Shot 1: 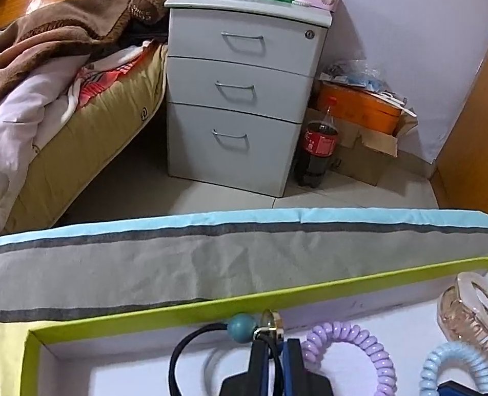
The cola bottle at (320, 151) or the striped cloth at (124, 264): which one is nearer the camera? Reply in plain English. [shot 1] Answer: The striped cloth, by the look of it.
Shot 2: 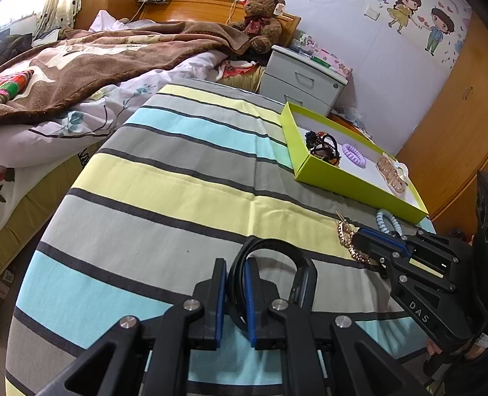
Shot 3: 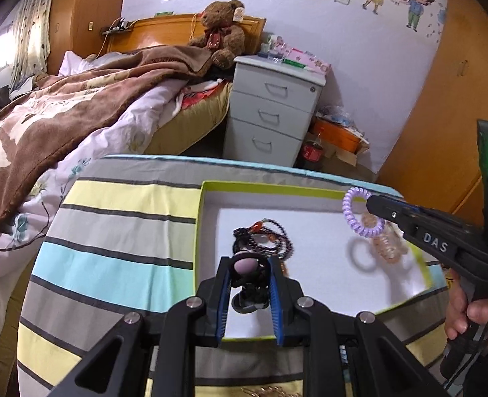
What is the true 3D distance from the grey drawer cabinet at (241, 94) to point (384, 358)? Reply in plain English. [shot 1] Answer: 77.9 centimetres or so.
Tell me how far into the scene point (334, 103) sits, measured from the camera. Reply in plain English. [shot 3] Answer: Maybe 113.1 centimetres.
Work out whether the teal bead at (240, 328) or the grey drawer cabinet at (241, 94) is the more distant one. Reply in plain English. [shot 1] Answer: It's the grey drawer cabinet.
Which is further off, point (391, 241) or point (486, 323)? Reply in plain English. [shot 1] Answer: I'd go with point (391, 241).
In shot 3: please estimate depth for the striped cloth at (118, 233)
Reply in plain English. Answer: 18.4 centimetres, roughly.
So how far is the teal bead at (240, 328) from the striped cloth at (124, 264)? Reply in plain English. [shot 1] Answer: It's about 8.3 centimetres.
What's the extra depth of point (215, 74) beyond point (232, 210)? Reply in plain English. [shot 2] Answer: The gap is 56.1 centimetres.
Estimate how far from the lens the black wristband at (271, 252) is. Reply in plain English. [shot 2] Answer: I'd say 15.0 centimetres.
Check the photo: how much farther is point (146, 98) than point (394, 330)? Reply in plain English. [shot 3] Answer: Roughly 38.1 centimetres farther from the camera.
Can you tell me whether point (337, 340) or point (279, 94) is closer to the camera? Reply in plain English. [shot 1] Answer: Point (337, 340), by the look of it.
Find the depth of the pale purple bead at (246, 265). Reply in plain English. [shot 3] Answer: The camera is 10.9 centimetres from the pale purple bead at (246, 265).
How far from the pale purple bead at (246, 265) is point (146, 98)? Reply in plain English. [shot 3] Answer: Somewhere around 62.3 centimetres.
